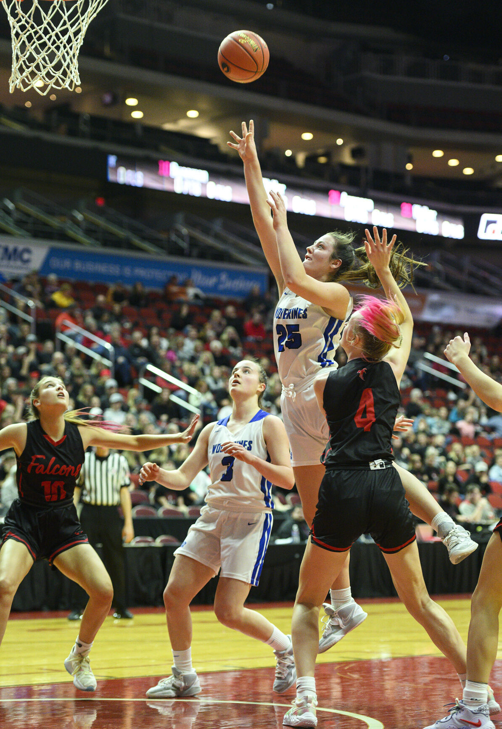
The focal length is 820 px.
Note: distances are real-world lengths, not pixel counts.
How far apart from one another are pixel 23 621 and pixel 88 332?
7.70 metres

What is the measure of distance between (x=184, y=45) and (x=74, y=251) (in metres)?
9.45

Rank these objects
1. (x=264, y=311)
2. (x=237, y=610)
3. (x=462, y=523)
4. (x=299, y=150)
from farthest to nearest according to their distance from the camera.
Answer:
(x=299, y=150) > (x=264, y=311) > (x=462, y=523) > (x=237, y=610)

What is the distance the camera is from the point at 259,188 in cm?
481

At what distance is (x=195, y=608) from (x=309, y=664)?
22.1 ft

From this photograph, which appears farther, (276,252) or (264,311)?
(264,311)

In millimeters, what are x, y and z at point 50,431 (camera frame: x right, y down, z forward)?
(-1234, 411, 5039)

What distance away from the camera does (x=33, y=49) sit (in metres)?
6.56

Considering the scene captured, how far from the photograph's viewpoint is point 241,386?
4941 mm

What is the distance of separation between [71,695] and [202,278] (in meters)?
17.8

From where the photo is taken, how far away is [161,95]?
82.3 ft

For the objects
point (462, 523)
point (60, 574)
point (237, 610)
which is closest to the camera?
point (237, 610)

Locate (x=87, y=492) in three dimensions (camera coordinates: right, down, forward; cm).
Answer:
(-177, 139, 886)

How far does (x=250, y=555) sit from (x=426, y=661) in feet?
7.09

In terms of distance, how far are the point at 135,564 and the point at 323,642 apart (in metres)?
5.42

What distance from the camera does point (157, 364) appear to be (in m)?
15.5

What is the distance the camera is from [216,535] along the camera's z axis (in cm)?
472

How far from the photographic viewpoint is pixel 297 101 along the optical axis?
1045 inches

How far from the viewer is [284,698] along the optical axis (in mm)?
4621

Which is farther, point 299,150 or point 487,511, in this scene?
point 299,150

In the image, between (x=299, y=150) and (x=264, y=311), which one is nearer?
(x=264, y=311)

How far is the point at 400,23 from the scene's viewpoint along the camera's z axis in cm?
2992

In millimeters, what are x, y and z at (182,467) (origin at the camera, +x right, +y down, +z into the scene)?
(-416, 624, 4969)
